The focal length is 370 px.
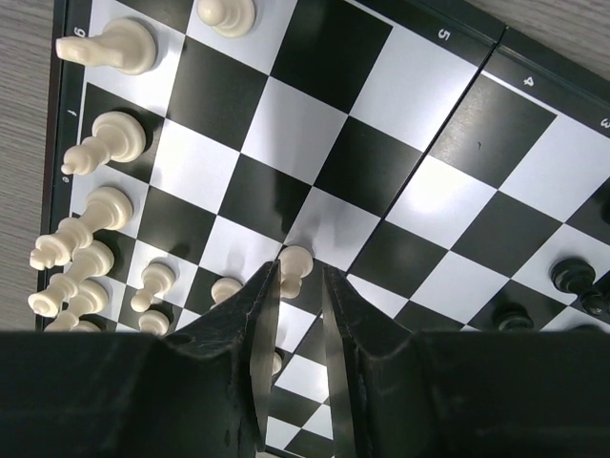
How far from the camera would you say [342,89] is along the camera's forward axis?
0.429ft

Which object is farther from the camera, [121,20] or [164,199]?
[164,199]

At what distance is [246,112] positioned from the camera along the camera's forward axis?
139 millimetres

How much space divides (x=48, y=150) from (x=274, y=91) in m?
0.104

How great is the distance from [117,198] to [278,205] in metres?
0.069

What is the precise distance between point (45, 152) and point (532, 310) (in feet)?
0.748

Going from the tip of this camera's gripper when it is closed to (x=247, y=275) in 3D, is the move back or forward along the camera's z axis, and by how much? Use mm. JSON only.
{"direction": "forward", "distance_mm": 29}

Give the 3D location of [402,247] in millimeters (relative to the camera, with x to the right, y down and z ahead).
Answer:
(41, 8, 161)

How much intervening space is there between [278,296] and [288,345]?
67 millimetres

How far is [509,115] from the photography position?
0.129 metres

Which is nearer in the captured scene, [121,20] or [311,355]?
[121,20]

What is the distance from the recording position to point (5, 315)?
0.242 metres

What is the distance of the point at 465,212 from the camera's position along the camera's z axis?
0.149 meters

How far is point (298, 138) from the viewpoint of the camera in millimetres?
142

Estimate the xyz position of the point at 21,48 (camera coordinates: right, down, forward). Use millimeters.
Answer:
(-118, -74, 153)

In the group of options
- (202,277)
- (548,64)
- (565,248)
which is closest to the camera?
(548,64)

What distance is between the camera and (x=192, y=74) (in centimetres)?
13.4

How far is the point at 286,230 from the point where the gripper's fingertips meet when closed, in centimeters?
2.3

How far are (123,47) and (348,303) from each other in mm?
104

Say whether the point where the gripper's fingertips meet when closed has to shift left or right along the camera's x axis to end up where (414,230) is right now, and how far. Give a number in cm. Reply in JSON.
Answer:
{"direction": "right", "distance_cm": 4.8}

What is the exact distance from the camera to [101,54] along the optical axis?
108 millimetres

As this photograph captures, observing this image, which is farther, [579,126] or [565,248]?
[565,248]

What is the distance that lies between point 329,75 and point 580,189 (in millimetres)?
104

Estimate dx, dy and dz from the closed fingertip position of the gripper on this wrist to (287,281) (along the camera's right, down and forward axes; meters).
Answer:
(-0.005, 0.004, 0.007)

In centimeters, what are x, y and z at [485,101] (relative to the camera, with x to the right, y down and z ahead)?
(6.2, -4.4, 12.8)

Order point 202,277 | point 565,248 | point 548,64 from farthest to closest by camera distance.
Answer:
point 202,277 > point 565,248 > point 548,64

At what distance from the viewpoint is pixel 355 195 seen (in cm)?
15.1
